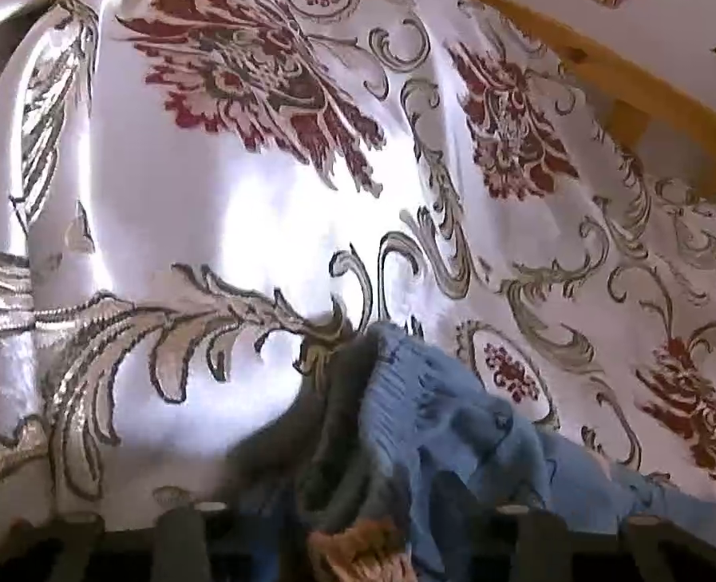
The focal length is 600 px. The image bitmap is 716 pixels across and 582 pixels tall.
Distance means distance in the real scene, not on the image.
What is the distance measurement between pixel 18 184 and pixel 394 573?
12.3cm

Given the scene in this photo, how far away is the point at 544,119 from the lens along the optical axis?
514mm

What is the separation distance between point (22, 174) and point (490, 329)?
261 millimetres

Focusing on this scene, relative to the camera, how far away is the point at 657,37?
714 millimetres

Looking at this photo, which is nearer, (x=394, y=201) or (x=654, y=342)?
(x=394, y=201)

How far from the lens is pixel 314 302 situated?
205 millimetres

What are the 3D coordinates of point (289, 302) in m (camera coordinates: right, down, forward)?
(-0.023, 0.004, 0.194)

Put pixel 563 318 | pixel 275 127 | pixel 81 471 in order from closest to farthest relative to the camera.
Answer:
pixel 81 471, pixel 275 127, pixel 563 318

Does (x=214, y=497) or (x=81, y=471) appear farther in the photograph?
(x=214, y=497)

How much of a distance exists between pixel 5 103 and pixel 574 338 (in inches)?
13.13

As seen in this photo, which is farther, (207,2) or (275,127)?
(207,2)

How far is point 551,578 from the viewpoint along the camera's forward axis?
0.235 ft

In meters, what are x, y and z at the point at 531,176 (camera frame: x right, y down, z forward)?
(0.144, -0.097, 0.474)

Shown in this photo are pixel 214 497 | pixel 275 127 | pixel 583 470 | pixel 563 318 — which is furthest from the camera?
pixel 563 318

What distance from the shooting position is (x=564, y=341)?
35.1 cm

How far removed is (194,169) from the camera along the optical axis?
7.30 inches

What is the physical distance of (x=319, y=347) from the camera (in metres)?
0.19

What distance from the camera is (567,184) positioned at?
0.48 metres

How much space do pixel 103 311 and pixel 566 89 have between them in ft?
1.91

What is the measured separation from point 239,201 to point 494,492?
0.419 ft

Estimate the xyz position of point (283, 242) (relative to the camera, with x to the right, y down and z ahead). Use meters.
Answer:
(-0.026, -0.017, 0.205)

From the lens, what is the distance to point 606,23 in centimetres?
71.6

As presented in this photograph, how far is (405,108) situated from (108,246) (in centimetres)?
30.6
